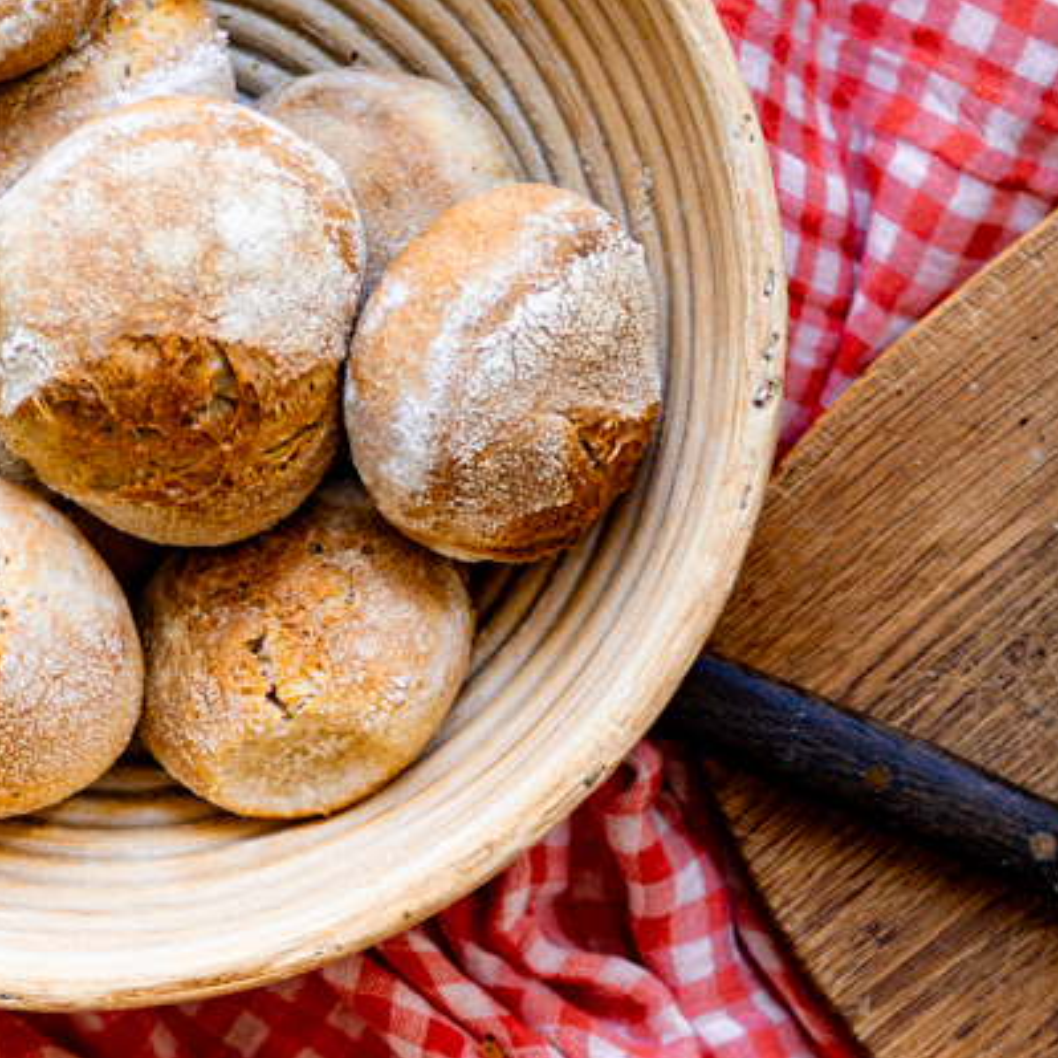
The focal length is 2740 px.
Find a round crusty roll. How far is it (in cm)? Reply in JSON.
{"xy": [168, 316], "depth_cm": 53.5}
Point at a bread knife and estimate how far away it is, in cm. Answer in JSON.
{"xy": [1056, 863], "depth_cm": 63.4}
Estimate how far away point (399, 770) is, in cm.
59.0
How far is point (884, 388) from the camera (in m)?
0.64
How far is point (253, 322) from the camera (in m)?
0.54
